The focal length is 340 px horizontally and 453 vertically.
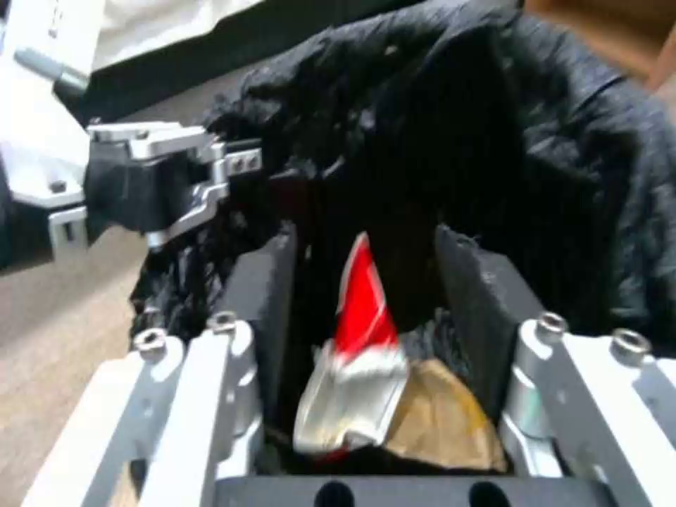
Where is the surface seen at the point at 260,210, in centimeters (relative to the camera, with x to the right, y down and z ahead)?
(-6.1, -2.7, 26.8)

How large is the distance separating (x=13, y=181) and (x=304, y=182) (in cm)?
16.6

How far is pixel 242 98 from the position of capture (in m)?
0.231

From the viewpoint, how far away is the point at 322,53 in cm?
23.1

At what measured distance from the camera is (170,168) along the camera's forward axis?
18.1cm

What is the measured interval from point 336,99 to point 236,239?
0.109 m

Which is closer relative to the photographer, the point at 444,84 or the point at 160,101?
the point at 444,84

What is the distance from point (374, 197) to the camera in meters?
0.277

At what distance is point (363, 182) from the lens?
27.1 centimetres

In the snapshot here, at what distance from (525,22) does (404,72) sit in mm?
73

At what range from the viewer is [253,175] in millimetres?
234

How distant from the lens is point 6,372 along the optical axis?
0.553m

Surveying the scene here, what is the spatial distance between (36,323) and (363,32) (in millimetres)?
690

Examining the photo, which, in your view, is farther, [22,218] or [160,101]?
[160,101]

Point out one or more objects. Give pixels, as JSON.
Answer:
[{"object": "red-and-white snack packet", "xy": [362, 303]}, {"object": "crumpled brown paper bag", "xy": [441, 415]}]

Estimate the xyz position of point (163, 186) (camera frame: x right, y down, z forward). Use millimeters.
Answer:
(-91, -27, 177)

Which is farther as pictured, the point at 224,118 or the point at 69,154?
the point at 224,118

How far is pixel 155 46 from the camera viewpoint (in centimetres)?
52.8
